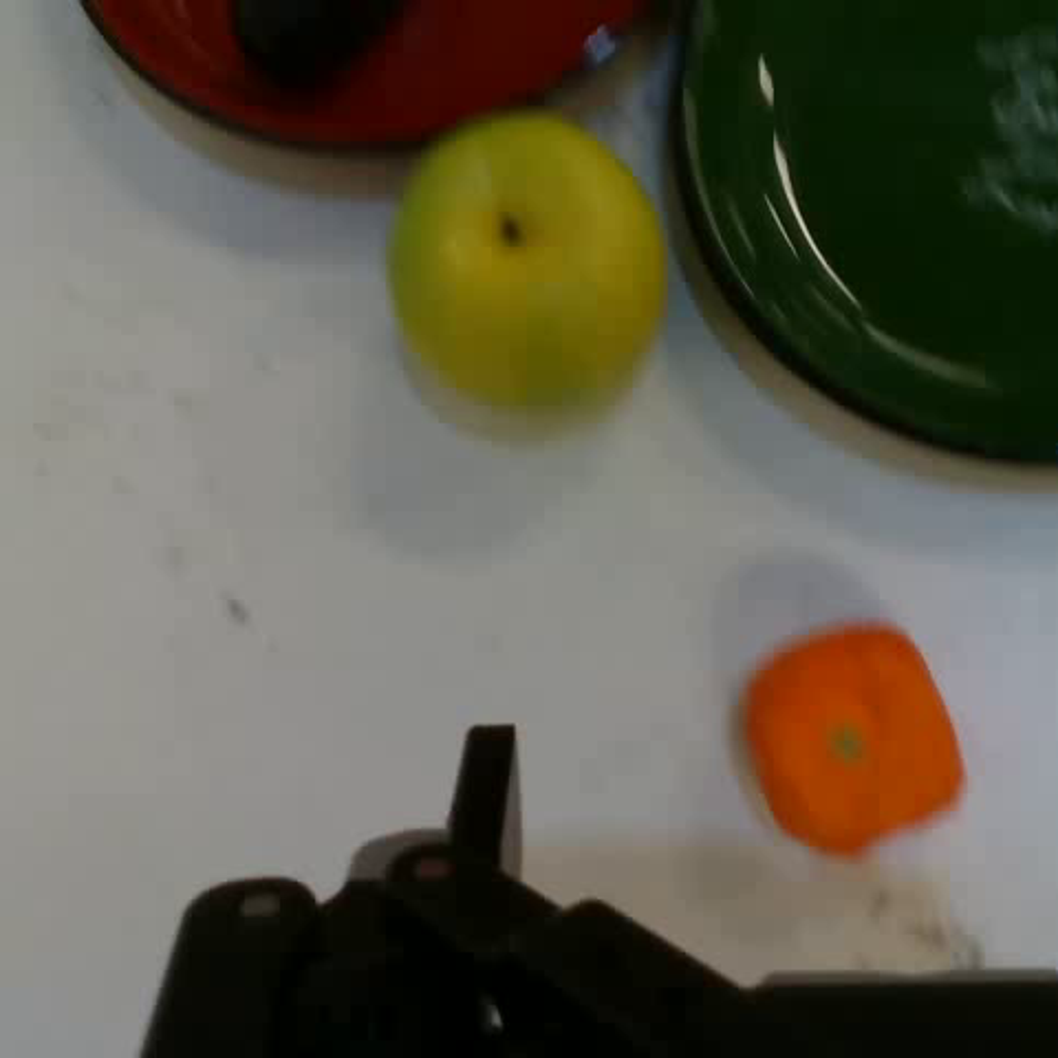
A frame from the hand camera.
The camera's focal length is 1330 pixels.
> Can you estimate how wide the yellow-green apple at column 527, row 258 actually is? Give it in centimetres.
Somewhere near 7.9cm.
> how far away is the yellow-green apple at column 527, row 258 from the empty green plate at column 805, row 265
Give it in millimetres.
Straight line: 93mm.
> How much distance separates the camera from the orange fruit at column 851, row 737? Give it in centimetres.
Approximately 37.1cm.
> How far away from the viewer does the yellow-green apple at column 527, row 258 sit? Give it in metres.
About 0.369m.
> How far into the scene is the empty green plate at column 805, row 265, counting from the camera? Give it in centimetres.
I'd say 40.8cm.
